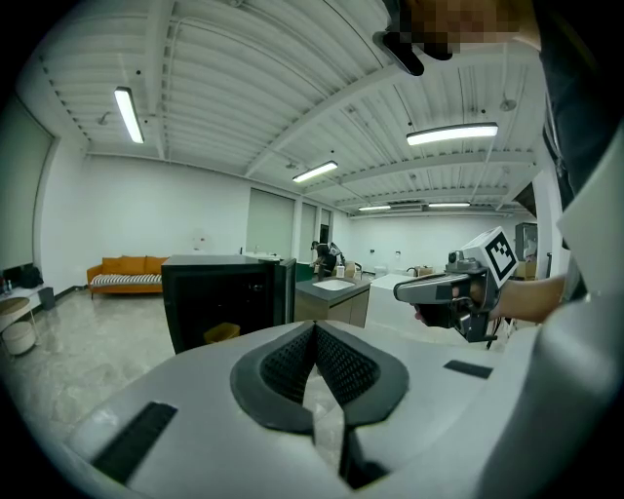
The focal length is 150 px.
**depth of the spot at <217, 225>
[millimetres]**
roughly 2948 mm

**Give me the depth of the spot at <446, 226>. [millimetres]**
roughly 3929 mm

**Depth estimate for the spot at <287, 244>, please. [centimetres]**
roughly 445.1 cm

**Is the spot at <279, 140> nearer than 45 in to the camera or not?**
no

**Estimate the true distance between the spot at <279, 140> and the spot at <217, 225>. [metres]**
roughly 2.213 m

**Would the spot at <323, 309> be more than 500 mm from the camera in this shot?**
yes

